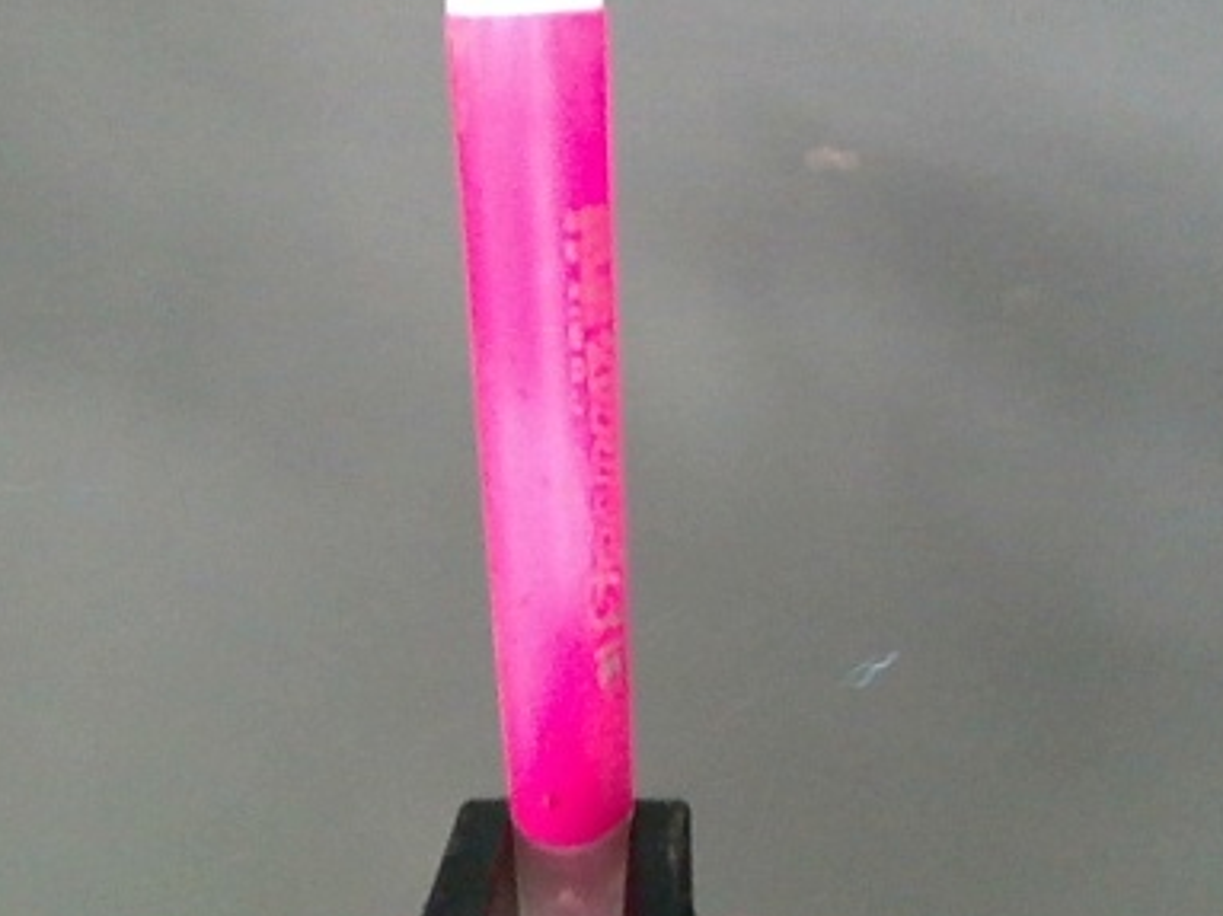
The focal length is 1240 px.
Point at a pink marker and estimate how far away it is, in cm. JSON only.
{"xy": [528, 30], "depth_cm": 10.9}
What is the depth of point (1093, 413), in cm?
29.4
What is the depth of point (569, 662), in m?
0.133
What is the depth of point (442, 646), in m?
0.350
